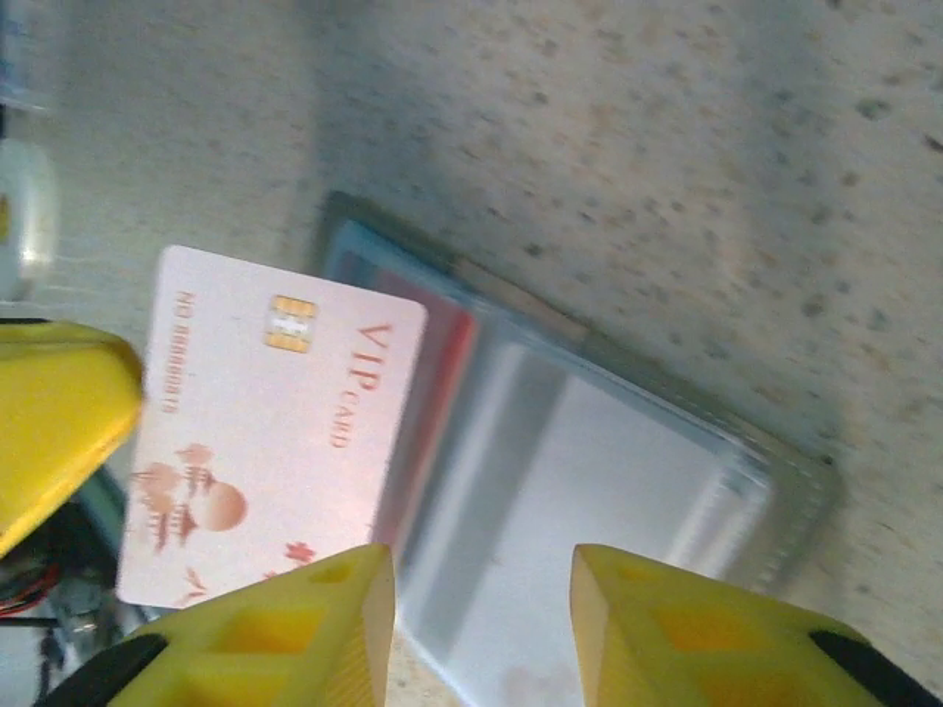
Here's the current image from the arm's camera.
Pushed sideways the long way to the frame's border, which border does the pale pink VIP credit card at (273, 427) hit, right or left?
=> right
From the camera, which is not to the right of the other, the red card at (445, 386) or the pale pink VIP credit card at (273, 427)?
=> the pale pink VIP credit card
